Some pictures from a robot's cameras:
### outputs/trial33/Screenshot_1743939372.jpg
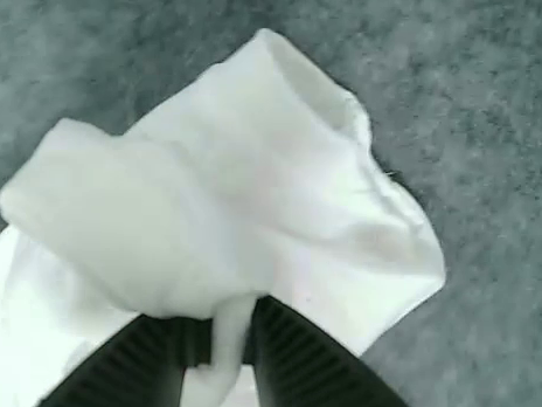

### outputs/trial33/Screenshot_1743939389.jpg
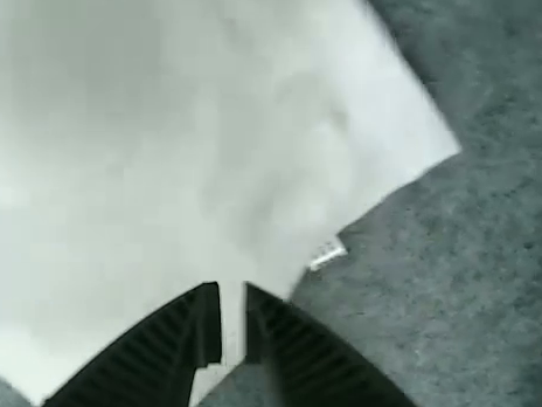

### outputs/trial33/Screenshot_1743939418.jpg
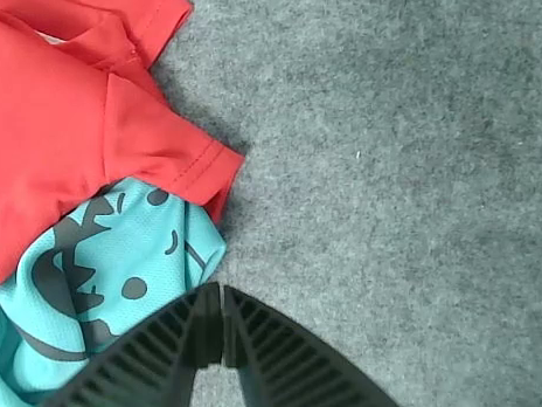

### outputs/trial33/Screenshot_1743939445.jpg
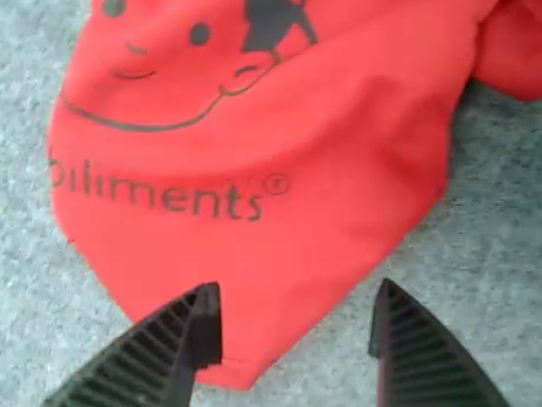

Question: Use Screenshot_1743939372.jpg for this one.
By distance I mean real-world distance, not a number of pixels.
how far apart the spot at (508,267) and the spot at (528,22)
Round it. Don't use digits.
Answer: nine centimetres

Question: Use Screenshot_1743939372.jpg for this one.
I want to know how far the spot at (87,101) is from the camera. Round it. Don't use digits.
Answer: nineteen centimetres

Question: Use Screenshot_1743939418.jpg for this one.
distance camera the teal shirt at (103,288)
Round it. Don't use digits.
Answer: twenty-two centimetres

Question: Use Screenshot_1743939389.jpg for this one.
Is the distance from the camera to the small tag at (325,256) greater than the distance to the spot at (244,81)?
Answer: yes

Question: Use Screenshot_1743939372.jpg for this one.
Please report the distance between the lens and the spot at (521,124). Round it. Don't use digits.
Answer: twenty centimetres

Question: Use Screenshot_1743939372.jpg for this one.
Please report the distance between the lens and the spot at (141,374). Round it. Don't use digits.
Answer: ten centimetres

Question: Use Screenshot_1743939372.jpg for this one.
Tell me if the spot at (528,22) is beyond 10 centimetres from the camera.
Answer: yes

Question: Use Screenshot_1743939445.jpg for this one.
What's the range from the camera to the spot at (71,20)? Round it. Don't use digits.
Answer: twenty-six centimetres

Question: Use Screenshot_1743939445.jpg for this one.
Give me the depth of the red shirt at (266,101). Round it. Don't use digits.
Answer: twenty-one centimetres

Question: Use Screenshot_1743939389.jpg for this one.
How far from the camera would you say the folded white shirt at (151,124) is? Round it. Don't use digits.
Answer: seventeen centimetres

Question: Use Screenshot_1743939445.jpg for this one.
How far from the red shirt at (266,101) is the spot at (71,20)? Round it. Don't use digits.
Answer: twelve centimetres

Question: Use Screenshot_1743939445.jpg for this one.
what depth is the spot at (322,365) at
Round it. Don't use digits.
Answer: twenty-four centimetres

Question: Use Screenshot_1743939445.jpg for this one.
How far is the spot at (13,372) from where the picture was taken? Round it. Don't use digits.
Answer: twenty-seven centimetres

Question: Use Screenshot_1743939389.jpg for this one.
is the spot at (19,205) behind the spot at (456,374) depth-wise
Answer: no

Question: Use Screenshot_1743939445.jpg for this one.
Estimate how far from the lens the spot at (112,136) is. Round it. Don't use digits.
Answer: twenty-two centimetres

